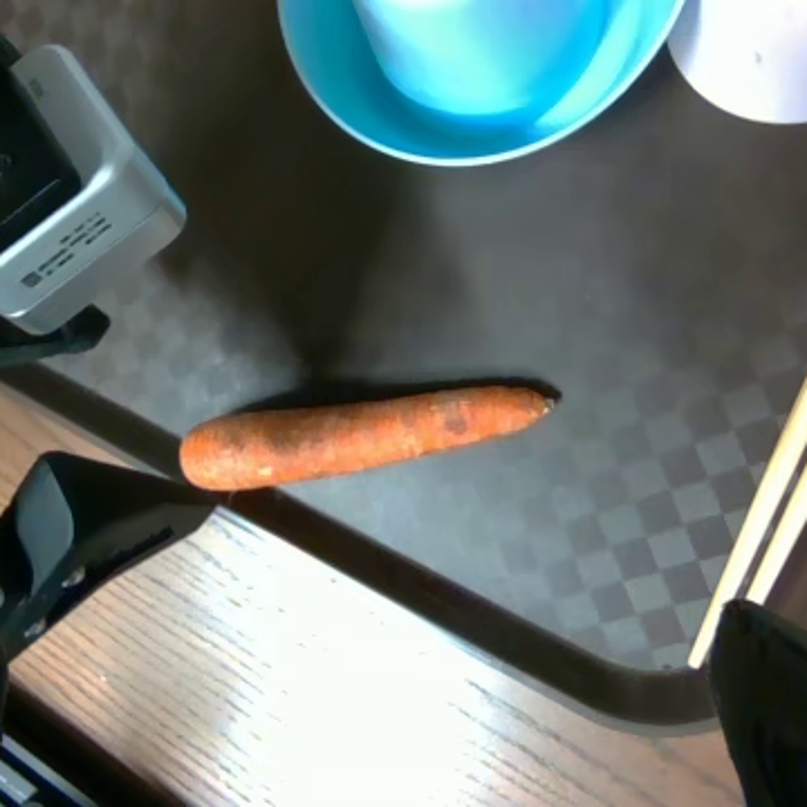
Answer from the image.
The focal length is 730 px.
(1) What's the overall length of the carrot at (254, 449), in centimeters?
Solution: 12.9 centimeters.
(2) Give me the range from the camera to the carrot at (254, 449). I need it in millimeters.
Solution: 259 millimeters.
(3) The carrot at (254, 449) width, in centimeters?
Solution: 2.2 centimeters.
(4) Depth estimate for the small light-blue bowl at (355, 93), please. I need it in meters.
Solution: 0.230 meters.
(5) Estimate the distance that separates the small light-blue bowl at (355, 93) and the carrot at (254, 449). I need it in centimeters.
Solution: 12.3 centimeters.
